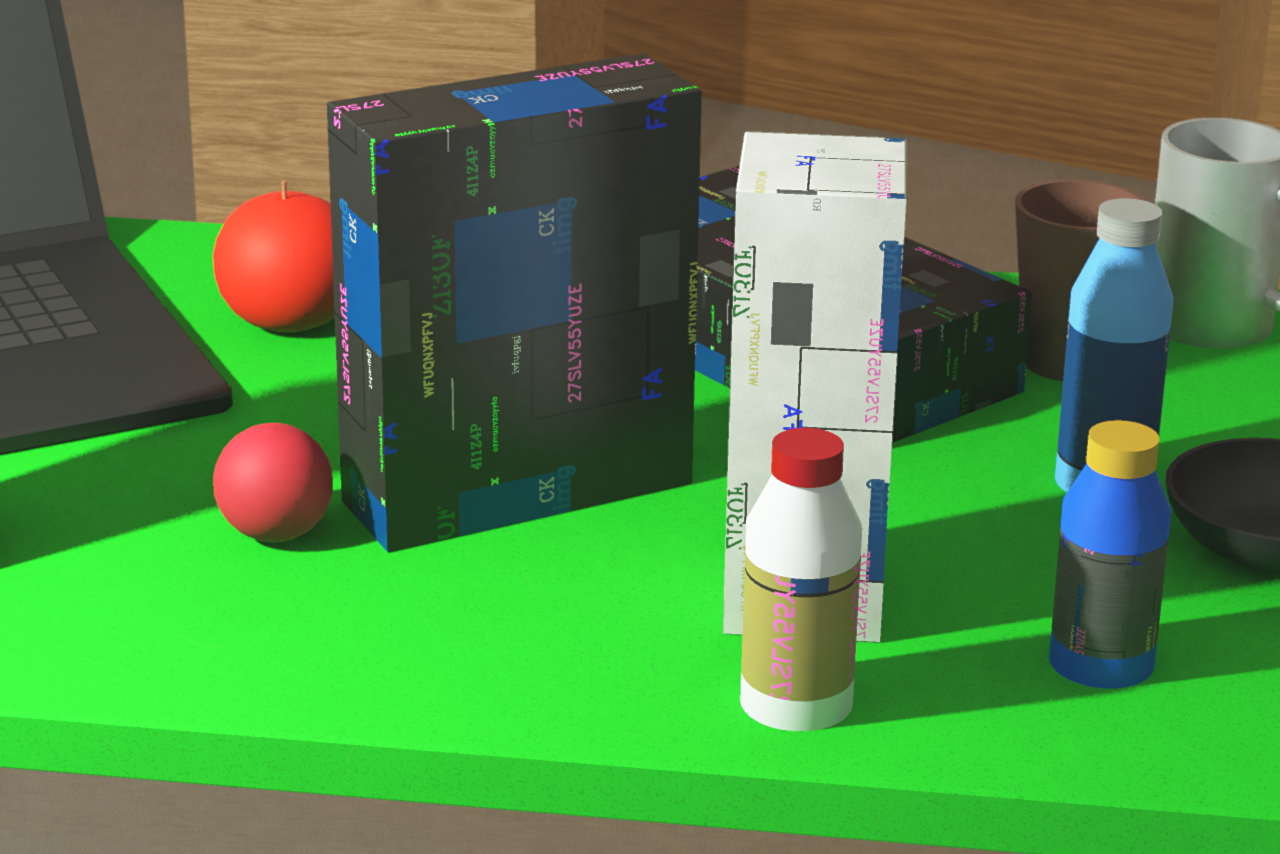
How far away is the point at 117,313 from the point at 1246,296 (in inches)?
24.52

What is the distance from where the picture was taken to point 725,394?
4.955 ft

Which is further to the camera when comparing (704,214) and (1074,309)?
(704,214)

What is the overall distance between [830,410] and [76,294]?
0.54 meters

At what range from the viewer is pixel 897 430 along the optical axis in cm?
145.9

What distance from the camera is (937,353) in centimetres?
145.8

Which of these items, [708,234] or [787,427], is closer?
[787,427]

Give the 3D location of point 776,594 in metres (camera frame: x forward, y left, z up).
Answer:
(1.186, -0.057, -0.070)

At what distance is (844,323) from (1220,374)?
40.2 centimetres

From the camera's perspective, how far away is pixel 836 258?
1.20 metres

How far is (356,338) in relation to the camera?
1.33m

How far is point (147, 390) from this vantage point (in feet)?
4.85

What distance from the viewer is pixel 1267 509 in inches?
54.72

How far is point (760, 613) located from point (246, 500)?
27.2cm

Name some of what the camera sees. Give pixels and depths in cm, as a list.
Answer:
- bottle (1115, 333): 136.4 cm

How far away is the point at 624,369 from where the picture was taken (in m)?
1.37

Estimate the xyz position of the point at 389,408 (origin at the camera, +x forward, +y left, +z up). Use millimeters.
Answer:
(1315, 116, 9)
